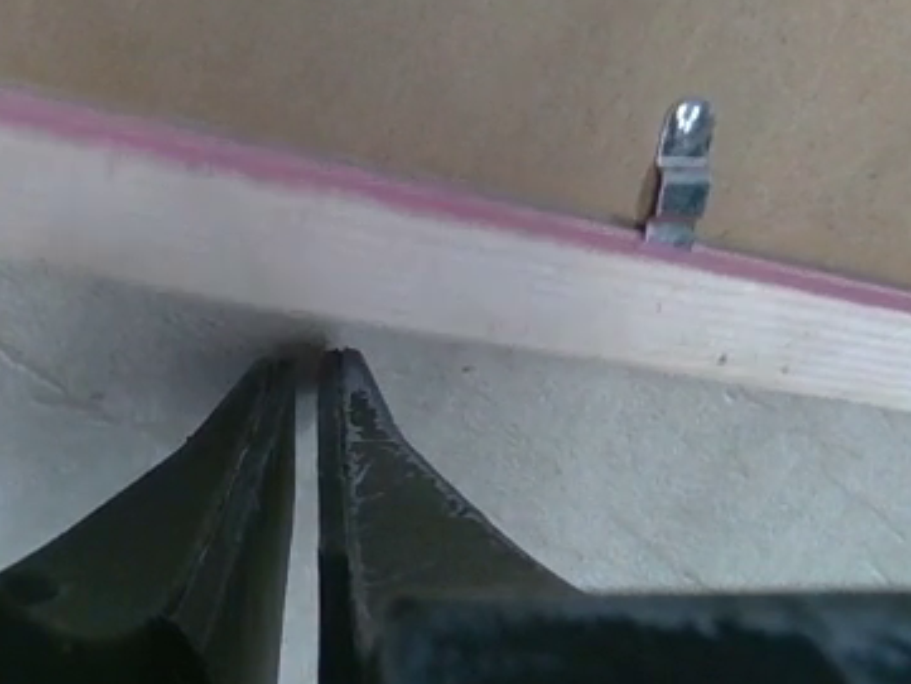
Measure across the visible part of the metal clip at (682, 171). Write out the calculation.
Actual span: about 2.2 cm
Edge pixels: (669, 245), (696, 99)
Apparent span = sqrt((696 - 669)^2 + (245 - 99)^2) = 148 px
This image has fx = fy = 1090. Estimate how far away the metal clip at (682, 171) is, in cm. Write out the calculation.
Depth = focal length * actual span / apparent span = 1090 * 2.2 / 148 = 16.2 cm
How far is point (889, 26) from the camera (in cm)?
15.1
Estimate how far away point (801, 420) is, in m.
0.18
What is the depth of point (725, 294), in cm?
15.9
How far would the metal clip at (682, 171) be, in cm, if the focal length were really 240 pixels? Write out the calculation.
Depth = focal length * actual span / apparent span = 240 * 2.2 / 148 = 3.6 cm
